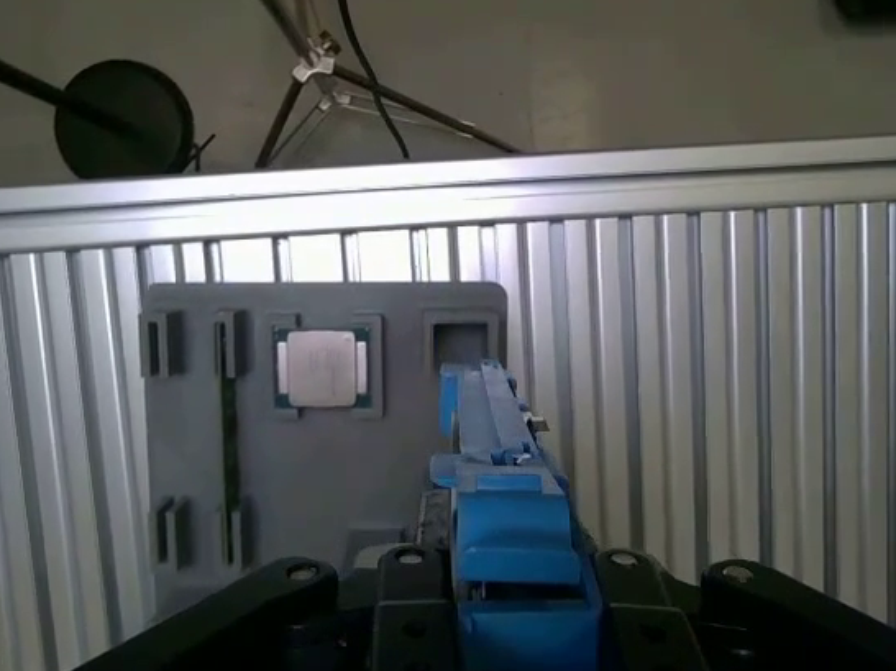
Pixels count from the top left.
- Does the width of the square silver processor chip exceed 0.06 m?
- no
- The square silver processor chip — depth?
- The square silver processor chip sits about 0.357 m away.
